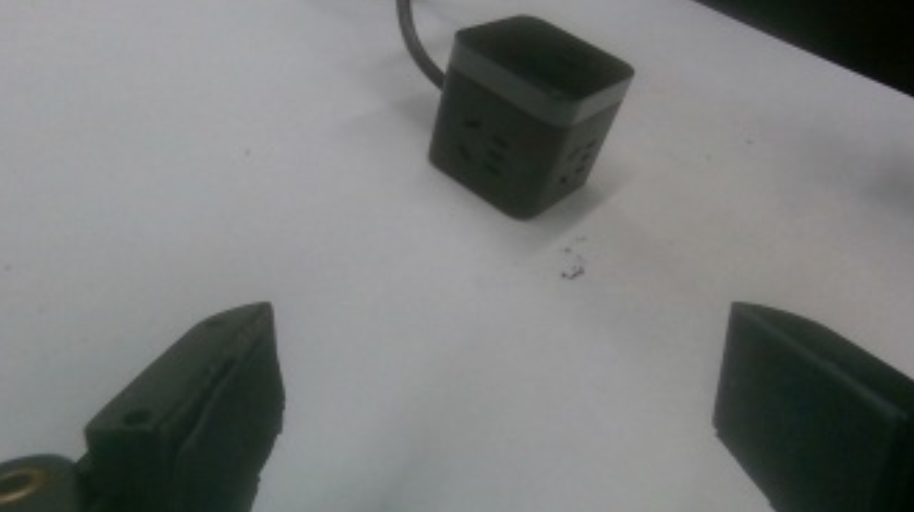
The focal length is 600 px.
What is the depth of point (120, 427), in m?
0.060
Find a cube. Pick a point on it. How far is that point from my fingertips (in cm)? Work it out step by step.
Where the fingertips would meet: pixel (491, 342), depth ≈ 11.4 cm
Cube: pixel (524, 114), depth ≈ 22.4 cm
Forward = object depth - fingertip depth = 22.4 - 11.4 = 11.0 cm
Right of the fingertips ≈ 2.2 cm
Down from the fingertips ≈ -7.7 cm
Total distance = √(forward² + right² + down²) = √(11.0² + 2.2² + (-7.7)²) = 13.6 cm
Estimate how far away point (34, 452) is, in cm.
14.4
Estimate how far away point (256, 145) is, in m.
0.251
